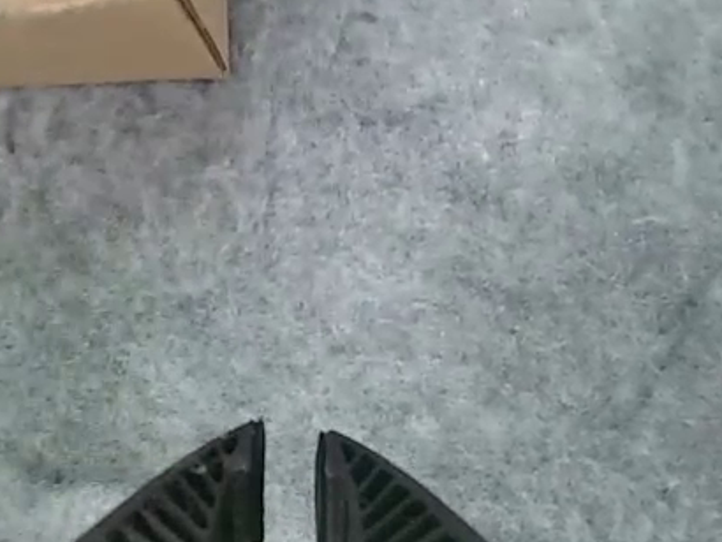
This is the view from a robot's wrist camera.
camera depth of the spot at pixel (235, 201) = 199 millimeters
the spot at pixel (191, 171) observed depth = 200 millimeters
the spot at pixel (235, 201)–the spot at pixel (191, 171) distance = 14 millimeters
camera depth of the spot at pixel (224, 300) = 197 millimeters
